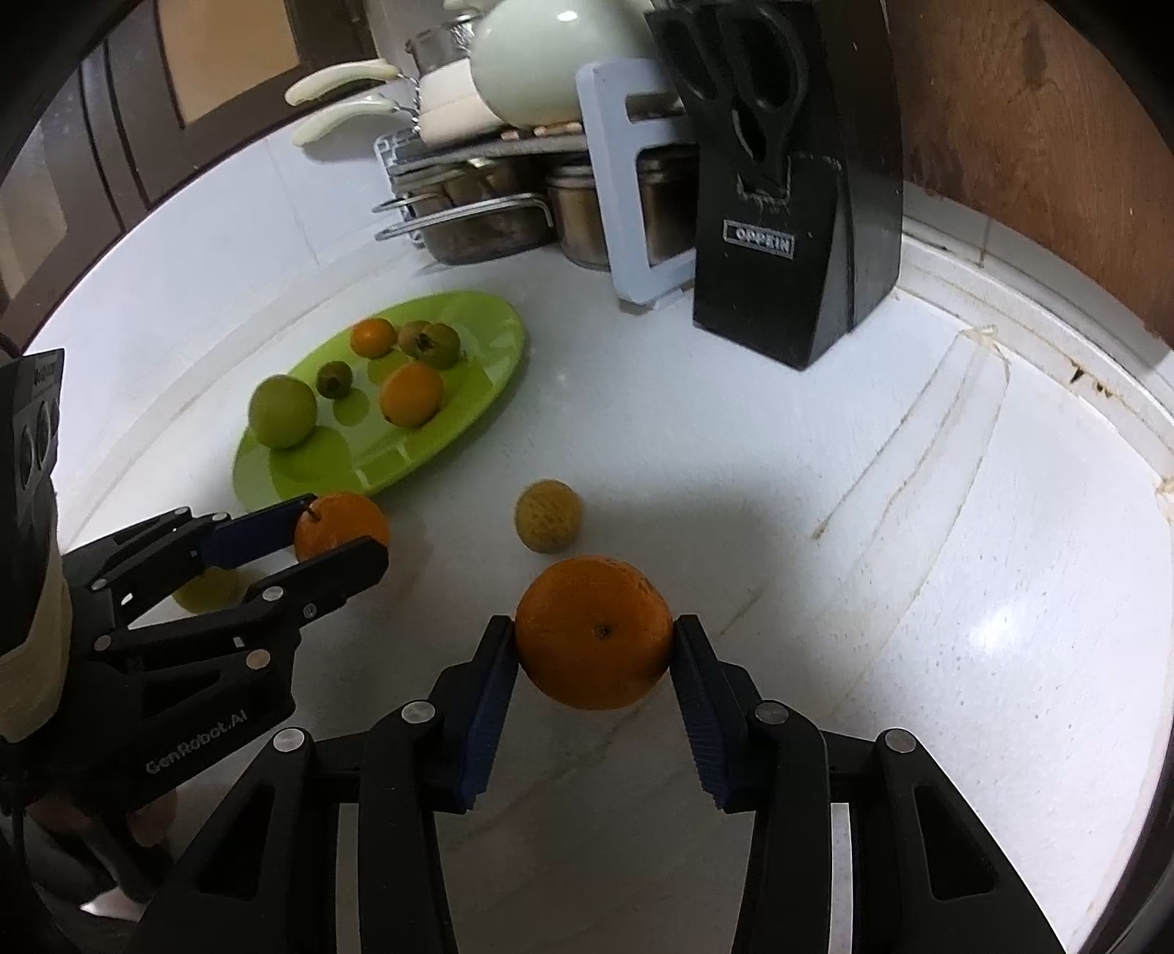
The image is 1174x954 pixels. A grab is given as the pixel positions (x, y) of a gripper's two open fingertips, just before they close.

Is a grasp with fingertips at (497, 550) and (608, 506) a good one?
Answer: Yes

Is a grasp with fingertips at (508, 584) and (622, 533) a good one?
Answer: No

